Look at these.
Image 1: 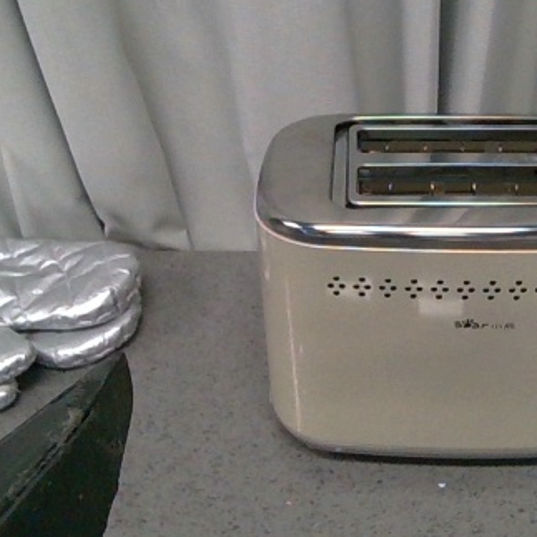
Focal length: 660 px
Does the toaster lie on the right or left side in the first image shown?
right
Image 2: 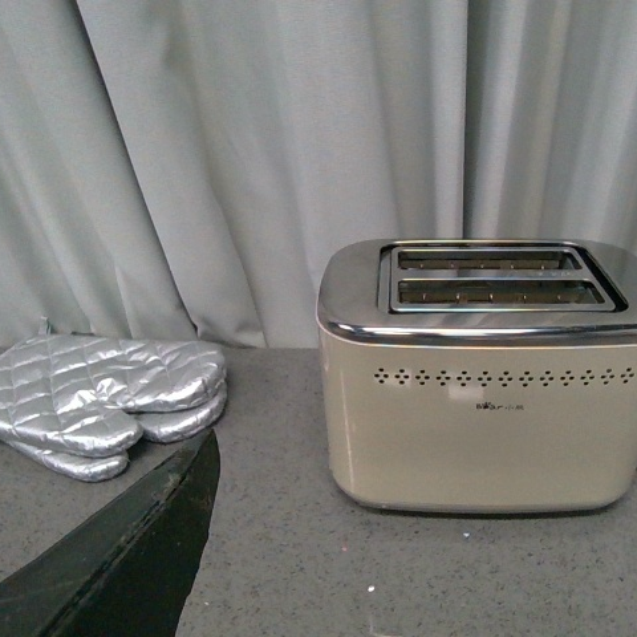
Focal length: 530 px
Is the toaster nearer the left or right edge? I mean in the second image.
right
